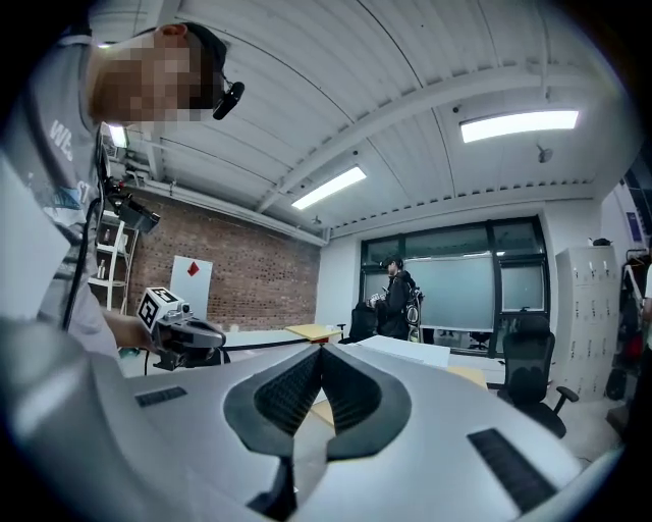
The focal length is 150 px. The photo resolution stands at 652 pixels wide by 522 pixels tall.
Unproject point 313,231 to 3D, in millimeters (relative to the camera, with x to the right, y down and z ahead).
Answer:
(-238, -950, 4093)

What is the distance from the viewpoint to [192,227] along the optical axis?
7.236 feet

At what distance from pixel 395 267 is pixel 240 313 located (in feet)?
9.152

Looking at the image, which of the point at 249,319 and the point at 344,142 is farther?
the point at 249,319

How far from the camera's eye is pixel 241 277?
2803mm

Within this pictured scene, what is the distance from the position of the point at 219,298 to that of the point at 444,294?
4064 mm

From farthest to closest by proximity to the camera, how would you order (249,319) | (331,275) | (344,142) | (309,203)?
(331,275) > (249,319) > (309,203) > (344,142)

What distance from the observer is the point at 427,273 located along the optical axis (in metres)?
2.614

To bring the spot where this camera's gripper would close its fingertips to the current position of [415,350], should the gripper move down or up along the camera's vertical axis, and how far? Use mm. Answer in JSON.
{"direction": "down", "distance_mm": 378}

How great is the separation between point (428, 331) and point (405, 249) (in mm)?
1720

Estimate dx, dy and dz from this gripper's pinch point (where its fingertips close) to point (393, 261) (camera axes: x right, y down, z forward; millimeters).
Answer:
(827, -118, 1567)

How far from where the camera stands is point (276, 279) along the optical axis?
10.922 feet

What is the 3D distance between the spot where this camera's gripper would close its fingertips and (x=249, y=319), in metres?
3.248

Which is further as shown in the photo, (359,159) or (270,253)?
(270,253)

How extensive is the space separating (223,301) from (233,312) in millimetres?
291

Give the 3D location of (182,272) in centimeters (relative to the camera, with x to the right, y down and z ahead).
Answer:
(-188.1, 7.3, 167.6)

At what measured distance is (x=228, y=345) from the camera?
2.480 metres

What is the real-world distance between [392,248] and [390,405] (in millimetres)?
3577

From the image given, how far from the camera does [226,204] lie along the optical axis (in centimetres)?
228.2

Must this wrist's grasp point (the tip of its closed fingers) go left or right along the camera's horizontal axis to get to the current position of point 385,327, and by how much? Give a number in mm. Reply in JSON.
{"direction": "right", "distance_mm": 690}

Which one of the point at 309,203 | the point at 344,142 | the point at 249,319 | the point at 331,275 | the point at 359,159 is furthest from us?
the point at 331,275

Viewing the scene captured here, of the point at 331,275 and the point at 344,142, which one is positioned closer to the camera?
the point at 344,142

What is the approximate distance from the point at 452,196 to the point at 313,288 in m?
3.600

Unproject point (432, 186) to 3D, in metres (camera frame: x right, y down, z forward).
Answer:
(1.675, -1.233, 1.897)

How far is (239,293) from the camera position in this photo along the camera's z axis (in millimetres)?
2759

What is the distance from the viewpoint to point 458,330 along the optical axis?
2044mm

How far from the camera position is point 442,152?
1295mm
